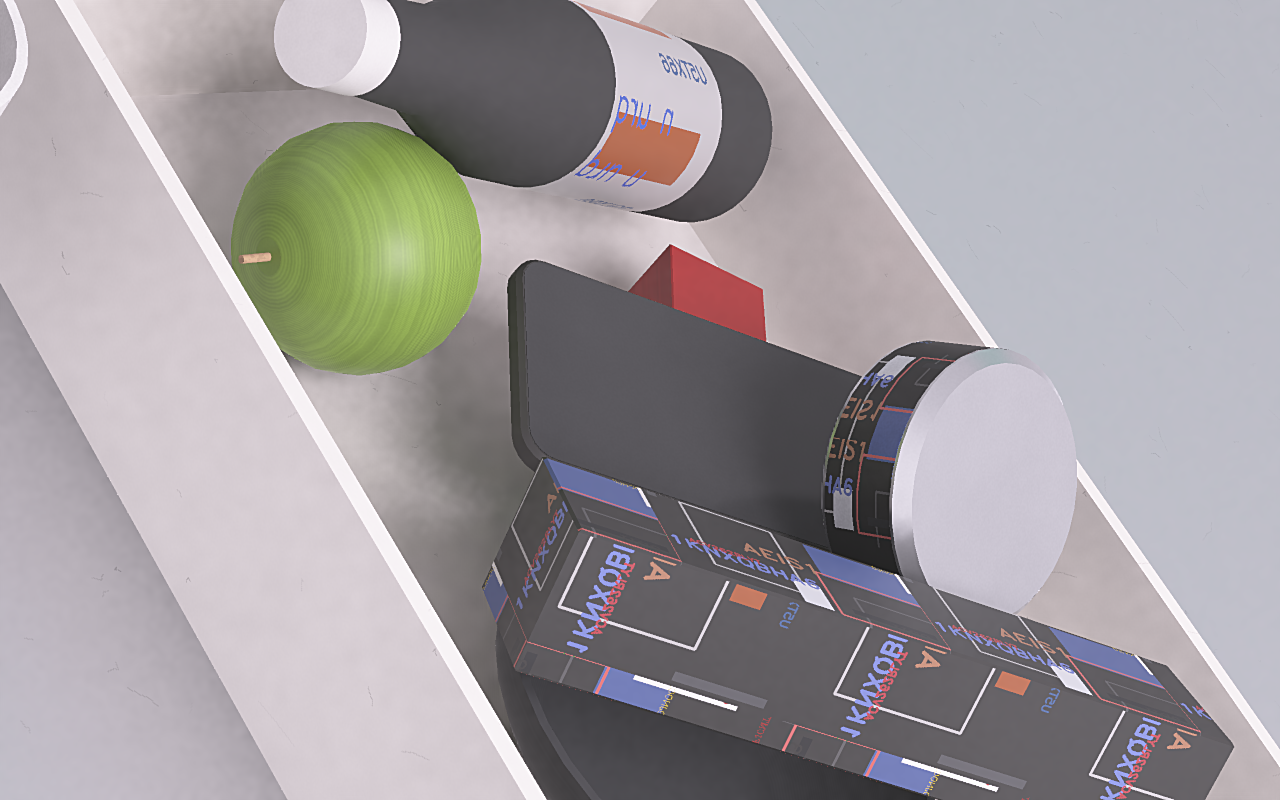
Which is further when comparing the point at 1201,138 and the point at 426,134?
the point at 1201,138

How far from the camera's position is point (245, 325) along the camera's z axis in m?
0.740

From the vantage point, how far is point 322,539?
0.729 meters

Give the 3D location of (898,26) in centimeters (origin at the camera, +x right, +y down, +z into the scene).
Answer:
(11.0, -15.9, 121.5)

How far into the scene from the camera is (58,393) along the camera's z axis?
0.794 metres

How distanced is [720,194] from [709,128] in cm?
3.7

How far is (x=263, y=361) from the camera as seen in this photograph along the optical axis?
0.737m

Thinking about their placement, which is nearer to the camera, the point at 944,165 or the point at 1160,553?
the point at 1160,553

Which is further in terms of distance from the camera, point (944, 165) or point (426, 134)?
point (944, 165)

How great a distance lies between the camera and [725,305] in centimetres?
93.5

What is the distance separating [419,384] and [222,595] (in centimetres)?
14.2

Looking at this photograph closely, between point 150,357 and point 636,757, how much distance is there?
0.601 ft

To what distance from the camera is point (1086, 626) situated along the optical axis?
92.9 centimetres

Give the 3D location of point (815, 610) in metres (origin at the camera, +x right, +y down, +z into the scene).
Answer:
(0.046, 0.055, 0.752)

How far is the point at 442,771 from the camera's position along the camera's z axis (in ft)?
2.325

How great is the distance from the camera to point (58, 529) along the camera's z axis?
2.501ft

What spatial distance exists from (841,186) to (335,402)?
214 mm
